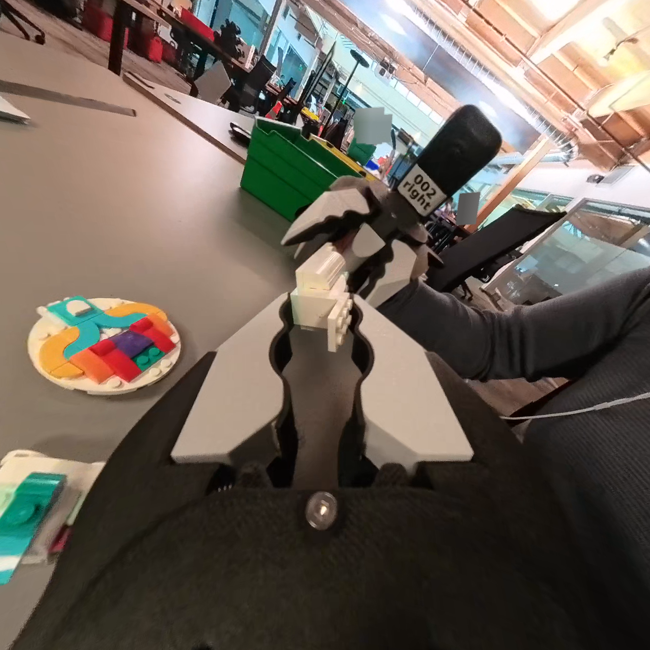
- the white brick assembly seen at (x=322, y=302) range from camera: 0.121m
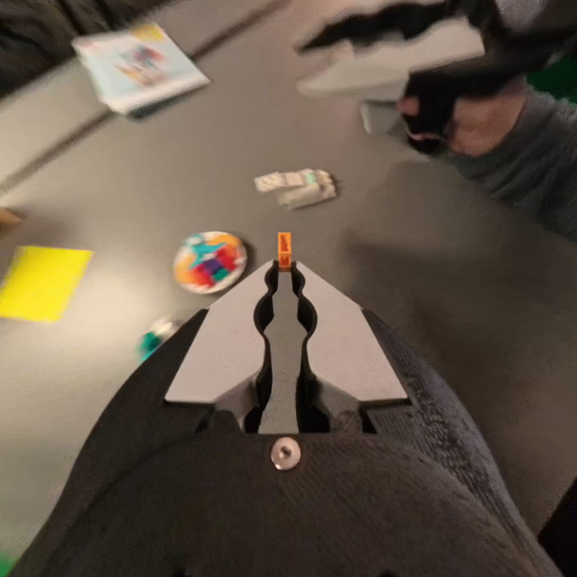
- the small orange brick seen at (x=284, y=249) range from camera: 0.150m
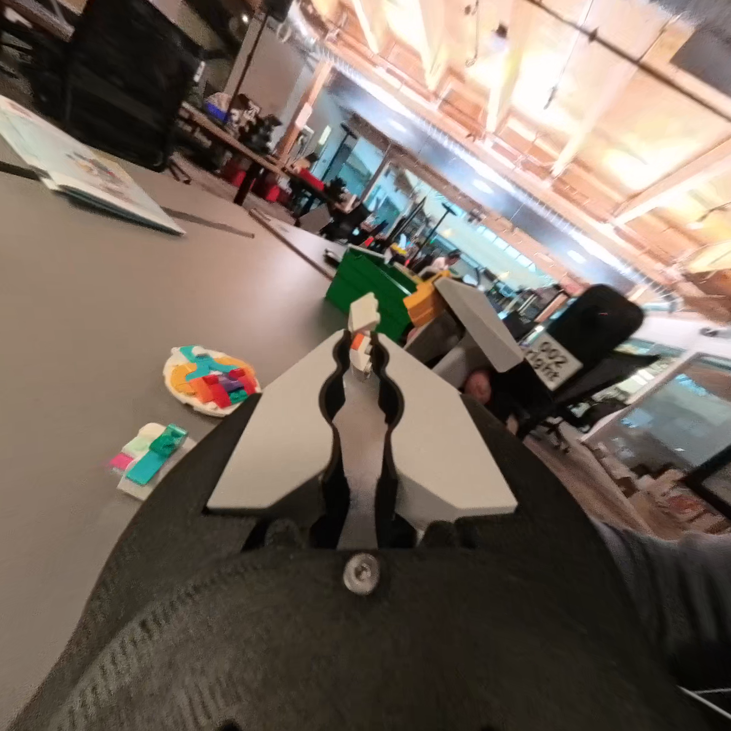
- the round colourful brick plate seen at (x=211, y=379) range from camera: 0.198m
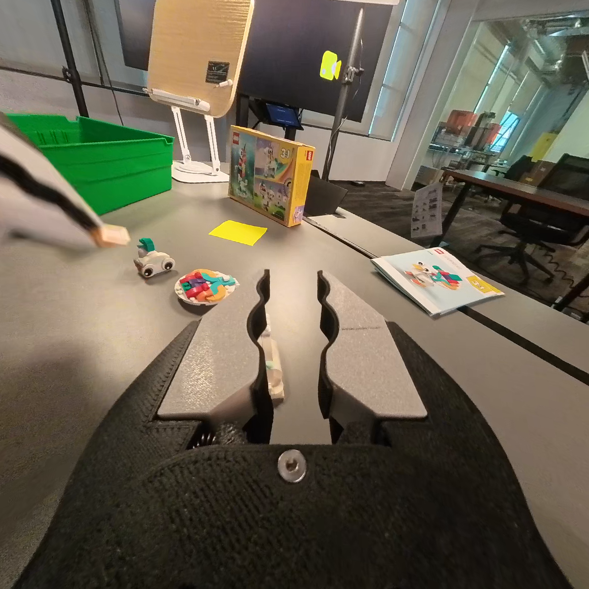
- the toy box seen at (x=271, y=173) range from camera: 0.469m
